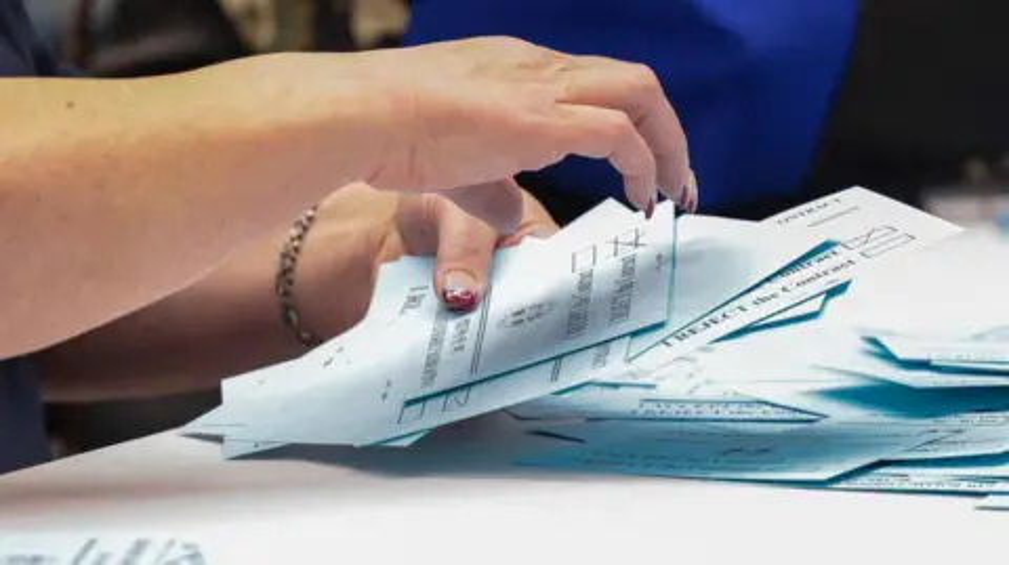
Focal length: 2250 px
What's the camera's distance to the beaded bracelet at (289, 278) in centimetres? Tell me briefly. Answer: I'd estimate 98 centimeters.
